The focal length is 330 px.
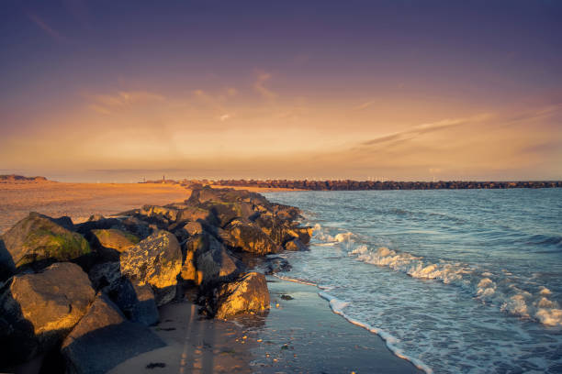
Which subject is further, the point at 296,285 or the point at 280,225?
the point at 280,225

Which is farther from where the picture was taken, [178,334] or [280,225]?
[280,225]

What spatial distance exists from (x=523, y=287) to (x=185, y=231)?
9217mm

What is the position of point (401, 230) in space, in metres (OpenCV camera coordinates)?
(7.22, 2.61, 19.83)

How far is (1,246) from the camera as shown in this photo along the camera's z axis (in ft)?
20.5

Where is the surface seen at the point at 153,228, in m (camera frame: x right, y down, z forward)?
(-4.11, 1.35, 10.72)

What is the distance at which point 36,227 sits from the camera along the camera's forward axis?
6.64 m

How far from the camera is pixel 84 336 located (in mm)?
4180

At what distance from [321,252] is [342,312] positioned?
22.1ft

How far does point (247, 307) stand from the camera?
6301 millimetres

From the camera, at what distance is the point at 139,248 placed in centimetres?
673

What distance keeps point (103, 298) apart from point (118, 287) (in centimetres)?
123

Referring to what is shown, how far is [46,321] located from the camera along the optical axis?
4.37 meters

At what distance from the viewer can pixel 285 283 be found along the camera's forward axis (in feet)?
28.4

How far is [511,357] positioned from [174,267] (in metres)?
6.07

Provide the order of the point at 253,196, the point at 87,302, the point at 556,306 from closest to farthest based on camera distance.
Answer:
the point at 87,302 < the point at 556,306 < the point at 253,196

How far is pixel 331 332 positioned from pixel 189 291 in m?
3.58

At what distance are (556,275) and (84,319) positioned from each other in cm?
1173

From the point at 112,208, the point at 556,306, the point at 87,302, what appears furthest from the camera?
the point at 112,208

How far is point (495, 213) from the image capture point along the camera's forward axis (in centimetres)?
3064

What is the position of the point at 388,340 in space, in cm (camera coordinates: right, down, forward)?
(175, 249, 538)

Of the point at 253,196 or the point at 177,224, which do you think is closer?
the point at 177,224

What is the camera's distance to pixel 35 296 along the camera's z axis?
14.7 ft
